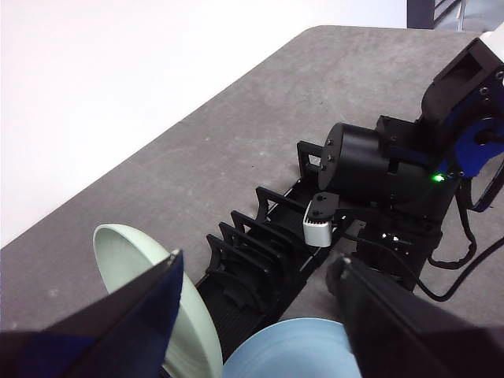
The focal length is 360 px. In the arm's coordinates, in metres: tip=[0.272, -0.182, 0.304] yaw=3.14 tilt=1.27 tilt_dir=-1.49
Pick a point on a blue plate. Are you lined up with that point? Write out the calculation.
Blue plate: at (290, 350)
Spot straight below the gripper: below the image
Error right in the image ≈ -0.040 m
Error up in the image ≈ 0.110 m
Image right, in the arm's axes = (cos(yaw), sin(yaw)) = (cos(3.14), sin(3.14)) = (-1.000, 0.002)
Image up, in the arm's axes = (-sin(yaw), cos(yaw)) = (-0.002, -1.000)
Move = error right × image right + error up × image up = -0.040 × (-1.000, 0.002) + 0.110 × (-0.002, -1.000) = (0.040, -0.110) m
Target = tip + move = (0.272, -0.182) + (0.040, -0.110) = (0.312, -0.292) m
Distance to move = √(0.040² + (-0.110)²) = 0.117 m
Lined up (within 0.02 m)? 0.117 ≥ 0.02, so no
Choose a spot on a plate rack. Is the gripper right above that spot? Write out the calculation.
Plate rack: at (261, 236)
Spot straight below the gripper: below the image
Error right in the image ≈ -0.054 m
Error up in the image ≈ 0.221 m
Image right, in the arm's axes = (cos(yaw), sin(yaw)) = (cos(3.14), sin(3.14)) = (-1.000, 0.002)
Image up, in the arm's axes = (-sin(yaw), cos(yaw)) = (-0.002, -1.000)
Move = error right × image right + error up × image up = -0.054 × (-1.000, 0.002) + 0.221 × (-0.002, -1.000) = (0.054, -0.221) m
Target = tip + move = (0.272, -0.182) + (0.054, -0.221) = (0.326, -0.403) m
Distance to move = √(0.054² + (-0.221)²) = 0.228 m
Lined up (within 0.02 m)? 0.228 ≥ 0.02, so no
